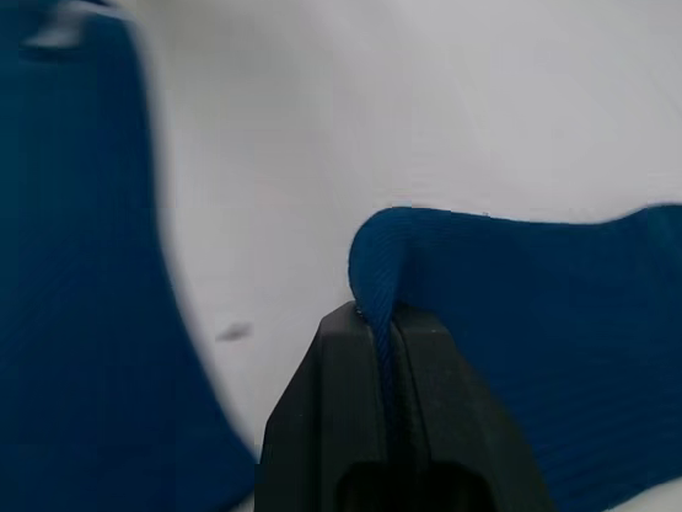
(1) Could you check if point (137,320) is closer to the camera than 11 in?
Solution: Yes.
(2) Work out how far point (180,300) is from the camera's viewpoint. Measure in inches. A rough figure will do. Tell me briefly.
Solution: Point (180,300) has a depth from the camera of 5 in.
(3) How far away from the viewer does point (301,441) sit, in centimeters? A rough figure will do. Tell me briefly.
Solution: The estimated depth of point (301,441) from the camera is 6 cm.
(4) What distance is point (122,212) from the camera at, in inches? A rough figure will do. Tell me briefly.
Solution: The camera is separated from point (122,212) by 5 in.
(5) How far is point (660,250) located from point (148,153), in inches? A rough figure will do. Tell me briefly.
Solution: The distance from point (660,250) to point (148,153) is 6 in.
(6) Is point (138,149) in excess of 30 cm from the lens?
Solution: No.
